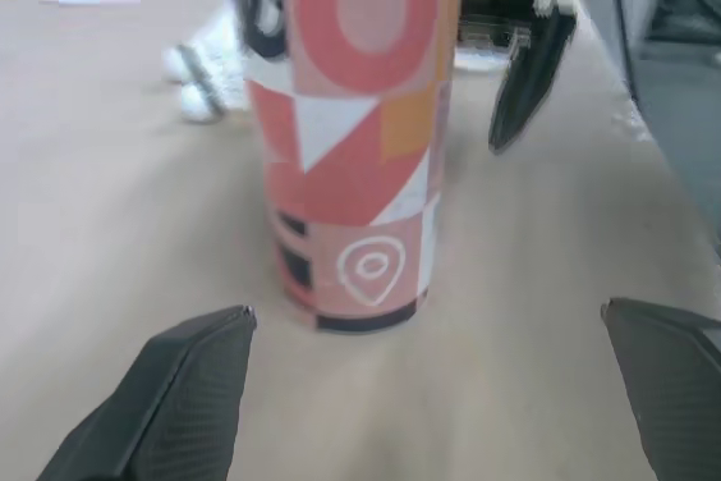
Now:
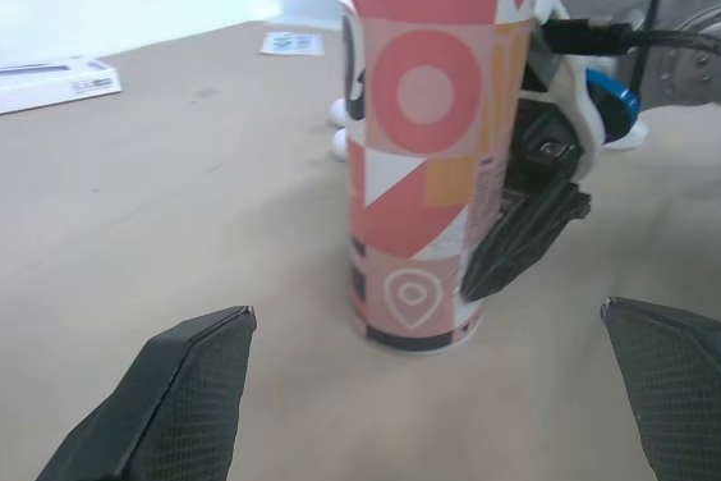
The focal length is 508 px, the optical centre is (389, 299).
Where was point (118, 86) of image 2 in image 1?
out of view
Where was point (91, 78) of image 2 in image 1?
out of view
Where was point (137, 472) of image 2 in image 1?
on the gripper
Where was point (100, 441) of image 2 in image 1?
on the gripper
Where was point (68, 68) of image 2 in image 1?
out of view
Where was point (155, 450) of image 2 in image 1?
on the gripper
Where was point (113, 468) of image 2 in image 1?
on the gripper
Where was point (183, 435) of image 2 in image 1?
on the gripper
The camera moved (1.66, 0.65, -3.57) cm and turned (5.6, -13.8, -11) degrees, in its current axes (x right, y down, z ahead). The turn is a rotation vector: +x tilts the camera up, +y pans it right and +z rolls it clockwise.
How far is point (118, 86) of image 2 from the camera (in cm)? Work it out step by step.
In image 1: out of view, so can't triangulate
Depth by eye ≈ 53.1 cm
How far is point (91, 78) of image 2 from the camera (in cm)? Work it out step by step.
In image 1: out of view, so can't triangulate
Depth by eye ≈ 50.3 cm
